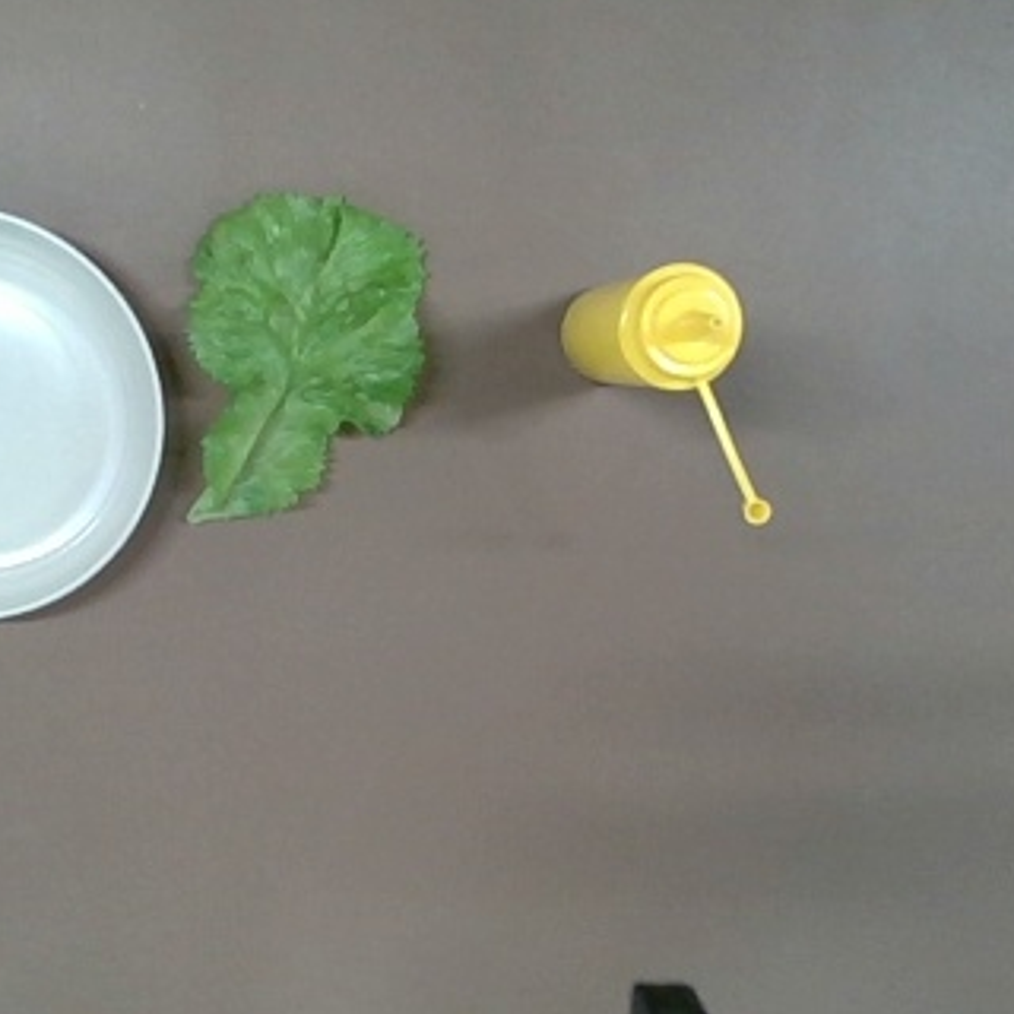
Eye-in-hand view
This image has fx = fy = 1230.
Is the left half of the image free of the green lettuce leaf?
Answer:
No.
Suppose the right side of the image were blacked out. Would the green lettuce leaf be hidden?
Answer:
No.
